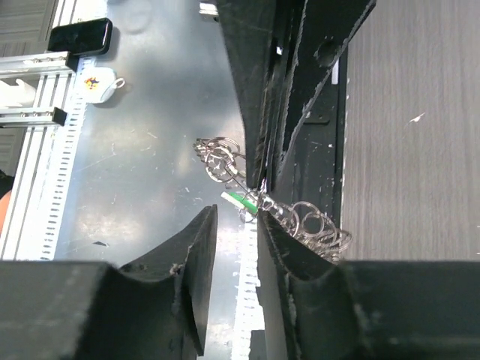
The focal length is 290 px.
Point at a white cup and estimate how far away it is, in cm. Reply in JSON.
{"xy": [99, 82], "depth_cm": 52.7}
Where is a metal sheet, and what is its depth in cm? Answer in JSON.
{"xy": [140, 184], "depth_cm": 49.7}
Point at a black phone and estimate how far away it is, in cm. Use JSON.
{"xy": [87, 37], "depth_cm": 57.2}
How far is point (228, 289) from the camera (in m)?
0.432
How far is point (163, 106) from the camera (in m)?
0.518
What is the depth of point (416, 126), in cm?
42.3
